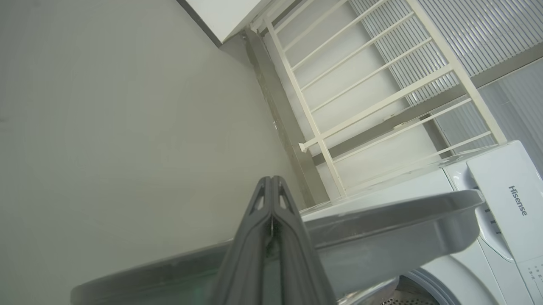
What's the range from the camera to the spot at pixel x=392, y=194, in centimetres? about 41.8 cm
